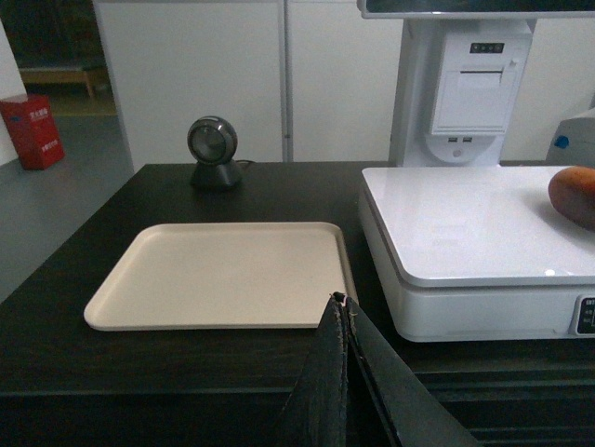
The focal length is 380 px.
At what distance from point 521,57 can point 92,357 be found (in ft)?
2.18

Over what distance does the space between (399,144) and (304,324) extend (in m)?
0.39

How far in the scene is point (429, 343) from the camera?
0.38 m

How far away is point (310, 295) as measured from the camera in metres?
0.44

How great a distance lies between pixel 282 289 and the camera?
456 mm

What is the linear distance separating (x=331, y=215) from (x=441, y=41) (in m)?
0.30

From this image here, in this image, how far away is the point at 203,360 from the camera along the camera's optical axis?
36.7cm

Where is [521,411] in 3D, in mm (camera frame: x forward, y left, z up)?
(364, -208, -175)

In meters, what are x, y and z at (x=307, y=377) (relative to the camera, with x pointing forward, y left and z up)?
(0.072, 0.000, -0.028)

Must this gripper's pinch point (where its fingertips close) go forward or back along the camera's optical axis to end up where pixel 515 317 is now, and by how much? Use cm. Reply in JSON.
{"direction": "forward", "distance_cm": 24.9}

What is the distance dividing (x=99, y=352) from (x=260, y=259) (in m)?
0.22

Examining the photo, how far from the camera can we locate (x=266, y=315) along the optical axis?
1.368 feet

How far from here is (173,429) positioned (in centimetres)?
36.0

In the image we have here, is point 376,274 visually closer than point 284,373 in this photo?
No

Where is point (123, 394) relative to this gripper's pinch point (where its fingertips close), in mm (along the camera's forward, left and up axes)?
(238, 176, -125)

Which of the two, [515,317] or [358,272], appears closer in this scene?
[515,317]

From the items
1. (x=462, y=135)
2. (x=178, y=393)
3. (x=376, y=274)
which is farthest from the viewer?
(x=462, y=135)

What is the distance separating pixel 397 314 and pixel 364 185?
22.1 centimetres

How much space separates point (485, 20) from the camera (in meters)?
0.52

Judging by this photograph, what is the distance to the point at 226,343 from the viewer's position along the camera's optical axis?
0.39 meters

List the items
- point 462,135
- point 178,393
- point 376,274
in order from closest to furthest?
point 178,393, point 376,274, point 462,135

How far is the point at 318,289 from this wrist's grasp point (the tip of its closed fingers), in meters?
0.36

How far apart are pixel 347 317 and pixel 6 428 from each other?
42.4 centimetres

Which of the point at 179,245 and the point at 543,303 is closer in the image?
the point at 543,303

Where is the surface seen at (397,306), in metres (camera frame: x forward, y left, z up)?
(0.364, -0.087, -0.072)

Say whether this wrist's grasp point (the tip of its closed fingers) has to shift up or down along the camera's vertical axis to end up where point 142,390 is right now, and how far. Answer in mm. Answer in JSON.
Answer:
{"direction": "down", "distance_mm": 122}

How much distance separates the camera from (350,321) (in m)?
0.09
